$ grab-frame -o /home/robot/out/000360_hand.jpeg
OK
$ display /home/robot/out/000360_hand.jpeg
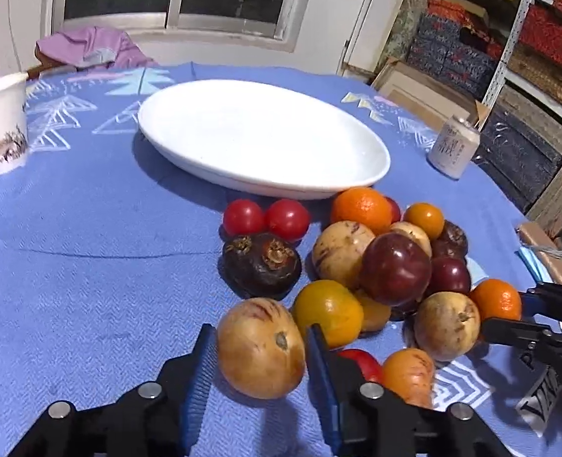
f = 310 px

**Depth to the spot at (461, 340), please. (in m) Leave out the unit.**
0.151

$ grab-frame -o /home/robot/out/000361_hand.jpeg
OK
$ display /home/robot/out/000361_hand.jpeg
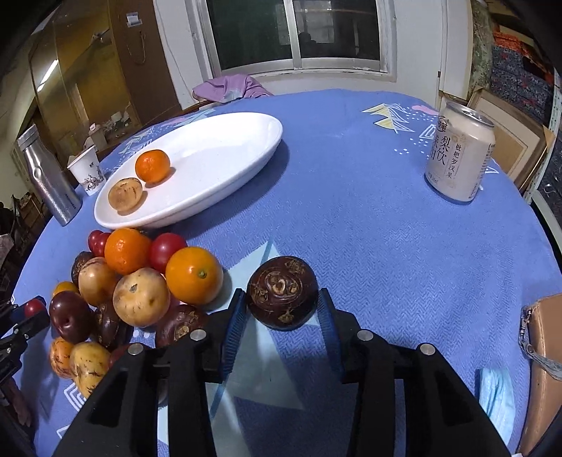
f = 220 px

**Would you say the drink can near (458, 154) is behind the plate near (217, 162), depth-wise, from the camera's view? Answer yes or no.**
no

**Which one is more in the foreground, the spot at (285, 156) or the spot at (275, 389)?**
spot at (275, 389)

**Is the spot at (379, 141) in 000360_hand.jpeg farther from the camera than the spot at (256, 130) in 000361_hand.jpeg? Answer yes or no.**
yes

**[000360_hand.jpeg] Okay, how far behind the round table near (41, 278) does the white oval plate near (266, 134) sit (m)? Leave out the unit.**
0.195

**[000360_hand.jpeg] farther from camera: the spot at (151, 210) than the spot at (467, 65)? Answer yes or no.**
no

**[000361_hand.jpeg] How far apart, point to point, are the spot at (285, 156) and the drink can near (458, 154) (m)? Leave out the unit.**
0.189

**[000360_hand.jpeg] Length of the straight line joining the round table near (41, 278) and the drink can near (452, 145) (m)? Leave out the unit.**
0.504

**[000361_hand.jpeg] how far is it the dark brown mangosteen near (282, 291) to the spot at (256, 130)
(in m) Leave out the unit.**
0.236

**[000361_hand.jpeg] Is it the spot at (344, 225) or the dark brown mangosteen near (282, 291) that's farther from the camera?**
spot at (344, 225)

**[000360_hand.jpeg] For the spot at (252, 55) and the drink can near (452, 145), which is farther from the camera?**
spot at (252, 55)

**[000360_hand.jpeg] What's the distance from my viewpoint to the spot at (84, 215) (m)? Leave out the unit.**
0.185

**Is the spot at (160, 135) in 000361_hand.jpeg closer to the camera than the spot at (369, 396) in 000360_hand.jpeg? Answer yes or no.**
no

